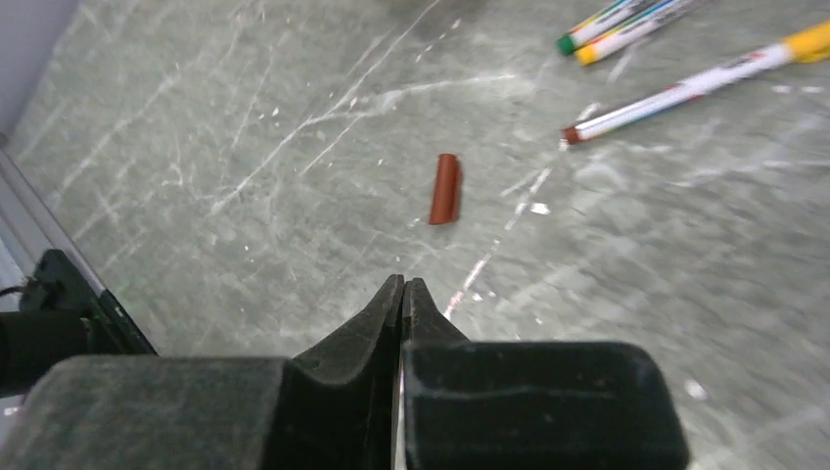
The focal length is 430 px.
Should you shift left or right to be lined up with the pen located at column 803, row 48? Looks like right.
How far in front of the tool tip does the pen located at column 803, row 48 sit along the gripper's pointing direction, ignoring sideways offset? About 10 cm along the axis.
